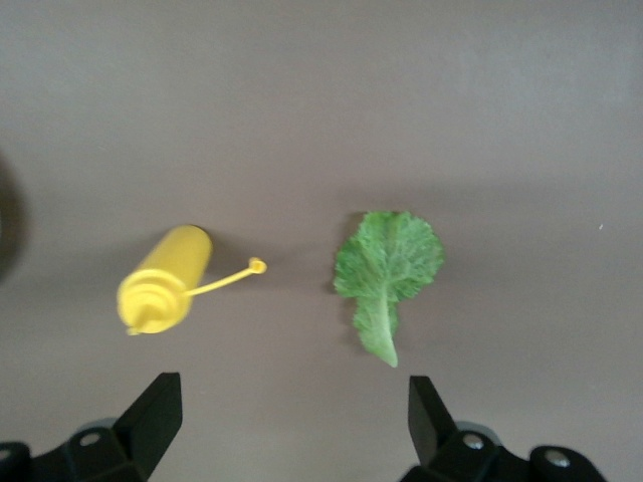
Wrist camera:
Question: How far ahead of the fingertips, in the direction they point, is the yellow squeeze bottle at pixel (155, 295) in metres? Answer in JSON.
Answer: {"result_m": 0.10}

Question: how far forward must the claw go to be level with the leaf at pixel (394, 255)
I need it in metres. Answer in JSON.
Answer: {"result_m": 0.25}

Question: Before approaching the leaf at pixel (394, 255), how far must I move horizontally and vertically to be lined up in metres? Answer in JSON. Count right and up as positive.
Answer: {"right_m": 0.09, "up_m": 0.02}

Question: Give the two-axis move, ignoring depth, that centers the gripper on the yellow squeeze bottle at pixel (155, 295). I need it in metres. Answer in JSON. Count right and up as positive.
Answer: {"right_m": -0.10, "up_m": 0.01}

